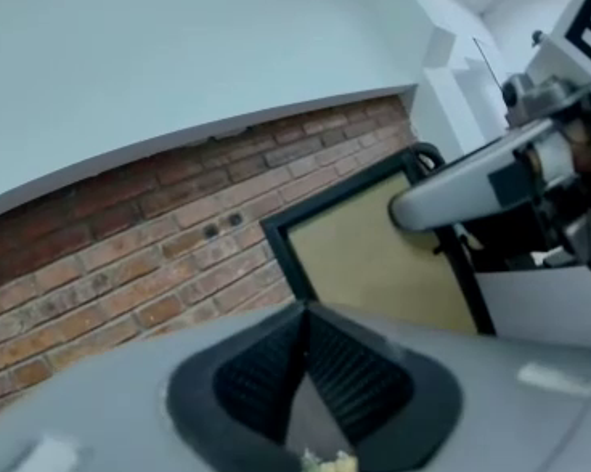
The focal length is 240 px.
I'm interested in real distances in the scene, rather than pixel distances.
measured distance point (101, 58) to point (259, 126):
45.3 cm
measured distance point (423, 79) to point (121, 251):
133.0 cm
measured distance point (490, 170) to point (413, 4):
123.9 cm
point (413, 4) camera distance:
70.5 cm
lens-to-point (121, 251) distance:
48.8 cm
